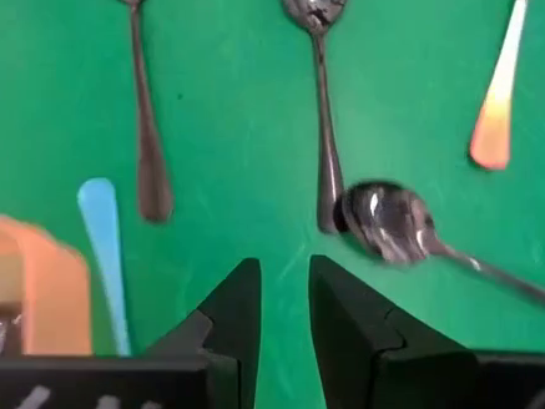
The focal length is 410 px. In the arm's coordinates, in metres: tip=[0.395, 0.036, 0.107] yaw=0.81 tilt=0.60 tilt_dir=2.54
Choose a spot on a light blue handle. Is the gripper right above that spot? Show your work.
Light blue handle: pixel (104, 255)
Where the gripper would land: (283, 287)
Error right in the image ~ -0.099 m
Error up in the image ~ 0.018 m
Image right, in the arm's axes = (cos(yaw), sin(yaw)) = (cos(0.81), sin(0.81)) = (0.689, 0.724)
Image up, in the arm's axes = (-sin(yaw), cos(yaw)) = (-0.724, 0.689)
Move = error right * image right + error up * image up = -0.099 * (0.689, 0.724) + 0.018 * (-0.724, 0.689) = (-0.081, -0.059) m
New position = tip + move = (0.395, 0.036) + (-0.081, -0.059) = (0.314, -0.023) m
Distance to move = sqrt((-0.081)**2 + (-0.059)**2) = 0.100 m
Lined up (within 0.02 m)? 0.100 >= 0.02, so no
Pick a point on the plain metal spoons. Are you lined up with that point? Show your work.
Plain metal spoons: pixel (319, 99)
Where the gripper would land: (283, 287)
Error right in the image ~ 0.023 m
Error up in the image ~ 0.105 m
Image right, in the arm's axes = (cos(yaw), sin(yaw)) = (cos(0.81), sin(0.81)) = (0.689, 0.724)
Image up, in the arm's axes = (-sin(yaw), cos(yaw)) = (-0.724, 0.689)
Move = error right * image right + error up * image up = 0.023 * (0.689, 0.724) + 0.105 * (-0.724, 0.689) = (-0.060, 0.089) m
New position = tip + move = (0.395, 0.036) + (-0.060, 0.089) = (0.335, 0.125) m
Distance to move = sqrt((-0.060)**2 + 0.089**2) = 0.107 m
Lined up (within 0.02 m)? 0.107 >= 0.02, so no
